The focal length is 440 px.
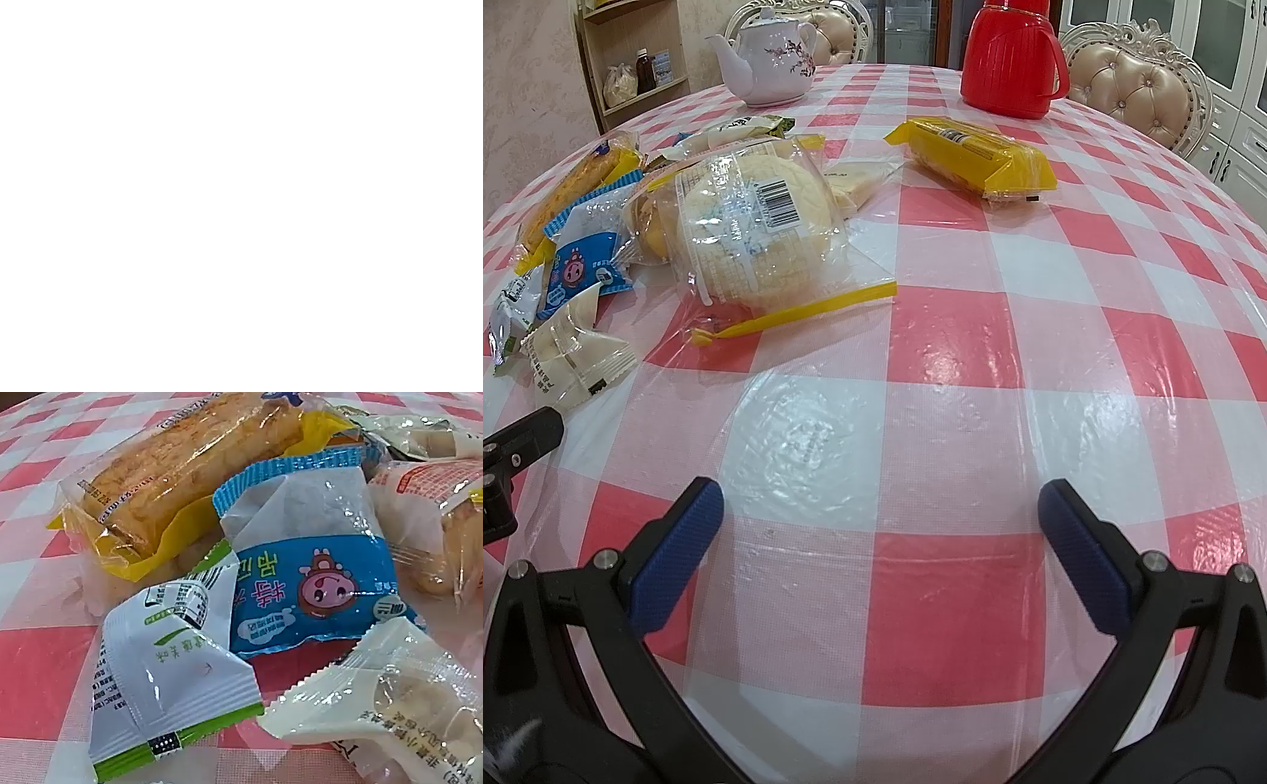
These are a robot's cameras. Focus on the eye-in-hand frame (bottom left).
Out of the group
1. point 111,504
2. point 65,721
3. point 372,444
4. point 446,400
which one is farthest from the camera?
point 446,400

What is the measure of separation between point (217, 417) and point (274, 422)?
23mm

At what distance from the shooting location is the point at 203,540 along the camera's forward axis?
0.557 ft

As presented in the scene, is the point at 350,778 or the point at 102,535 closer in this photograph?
the point at 350,778

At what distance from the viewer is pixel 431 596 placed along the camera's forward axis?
0.179 meters

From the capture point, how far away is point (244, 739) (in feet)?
0.416

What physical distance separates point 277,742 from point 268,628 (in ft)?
0.120

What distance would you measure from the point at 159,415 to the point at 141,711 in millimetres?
383

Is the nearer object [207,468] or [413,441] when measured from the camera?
[207,468]

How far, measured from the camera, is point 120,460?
171 mm

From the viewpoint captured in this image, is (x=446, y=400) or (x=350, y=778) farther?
(x=446, y=400)

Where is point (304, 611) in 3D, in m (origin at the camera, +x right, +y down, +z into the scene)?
(0.020, 0.007, 0.140)

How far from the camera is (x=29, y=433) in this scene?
0.448 metres

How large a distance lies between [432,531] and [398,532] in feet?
0.046

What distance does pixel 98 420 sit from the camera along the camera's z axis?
44.1cm

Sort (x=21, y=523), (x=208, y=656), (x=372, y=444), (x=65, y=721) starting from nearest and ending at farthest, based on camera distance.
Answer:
(x=208, y=656)
(x=65, y=721)
(x=372, y=444)
(x=21, y=523)

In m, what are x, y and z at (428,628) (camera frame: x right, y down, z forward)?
(0.074, 0.013, 0.163)

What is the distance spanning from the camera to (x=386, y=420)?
0.213m

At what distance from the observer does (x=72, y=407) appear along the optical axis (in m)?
0.523

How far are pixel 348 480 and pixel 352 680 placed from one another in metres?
0.088

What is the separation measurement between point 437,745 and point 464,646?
0.250ft

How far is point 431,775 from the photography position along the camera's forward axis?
0.294ft

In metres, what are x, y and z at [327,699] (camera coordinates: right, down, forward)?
(0.023, 0.030, 0.113)
